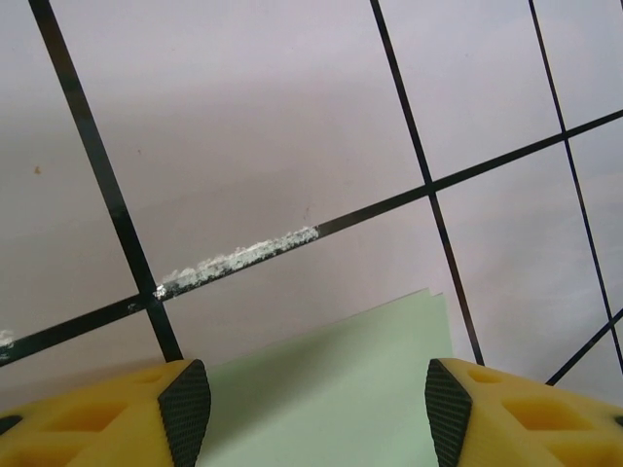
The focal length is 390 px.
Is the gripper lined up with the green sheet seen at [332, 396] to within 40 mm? Yes.
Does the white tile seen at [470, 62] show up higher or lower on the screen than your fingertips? The white tile seen at [470, 62] is higher in the camera image.
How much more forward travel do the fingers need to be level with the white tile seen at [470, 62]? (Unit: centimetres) 10.2 cm along the approach axis.
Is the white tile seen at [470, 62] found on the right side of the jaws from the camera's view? Yes.
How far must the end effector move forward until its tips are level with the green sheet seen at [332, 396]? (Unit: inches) Estimated 0.5 in.
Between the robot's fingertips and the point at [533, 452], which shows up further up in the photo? The robot's fingertips are further up in the photo.
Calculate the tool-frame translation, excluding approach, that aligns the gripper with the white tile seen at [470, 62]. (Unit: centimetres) You'd move 6.3 cm right and 6.6 cm up.
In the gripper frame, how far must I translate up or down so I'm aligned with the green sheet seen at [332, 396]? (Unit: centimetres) You'd move 2.1 cm down.
